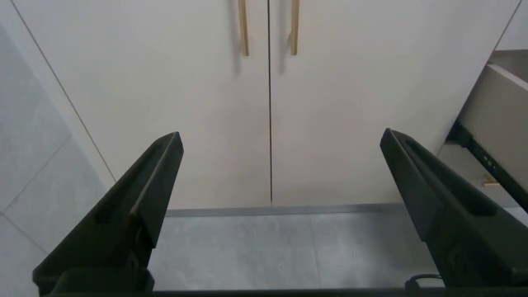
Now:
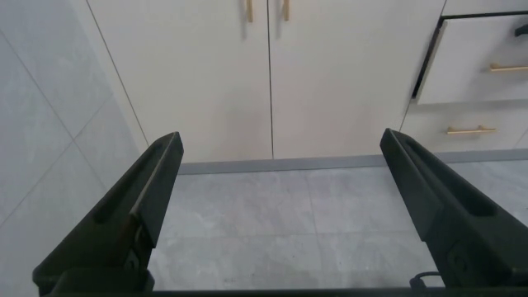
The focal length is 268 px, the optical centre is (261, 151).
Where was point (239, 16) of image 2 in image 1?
[231, 47]
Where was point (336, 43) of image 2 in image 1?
[357, 81]
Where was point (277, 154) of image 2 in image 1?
[276, 202]
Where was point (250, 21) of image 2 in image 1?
[245, 54]
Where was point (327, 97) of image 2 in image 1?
[341, 143]
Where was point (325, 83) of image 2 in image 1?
[339, 127]
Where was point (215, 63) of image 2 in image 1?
[200, 102]
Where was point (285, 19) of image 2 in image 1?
[292, 53]
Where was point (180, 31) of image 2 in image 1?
[153, 64]
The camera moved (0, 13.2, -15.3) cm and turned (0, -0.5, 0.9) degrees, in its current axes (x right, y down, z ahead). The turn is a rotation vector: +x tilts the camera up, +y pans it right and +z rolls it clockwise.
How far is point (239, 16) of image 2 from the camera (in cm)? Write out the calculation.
Match in image 1: (231, 47)
Lens distortion: small
Corrected for the turn = (231, 47) rotated by (0, 0.5, -0.9) degrees = (232, 48)
Disparity in y = 48 - 16 = 32 px
Pixels from centre = 48 - 151 = -103 px
Depth = (focal length * move down - pixels from centre * move ahead) / disparity = (268 * 13.2 - (-103) * (-15.3)) / 32 = (3537.6 - 1575.9) / 32 = 1961.7 / 32 = 61.3 cm
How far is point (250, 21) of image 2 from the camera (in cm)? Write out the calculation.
Match in image 1: (245, 54)
Lens distortion: small
Corrected for the turn = (245, 54) rotated by (0, 0.5, -0.9) degrees = (246, 54)
Disparity in y = 54 - 21 = 33 px
Pixels from centre = 54 - 151 = -97 px
Depth = (focal length * move down - pixels from centre * move ahead) / disparity = (268 * 13.2 - (-97) * (-15.3)) / 33 = (3537.6 - 1484.1) / 33 = 2053.5 / 33 = 62.2 cm
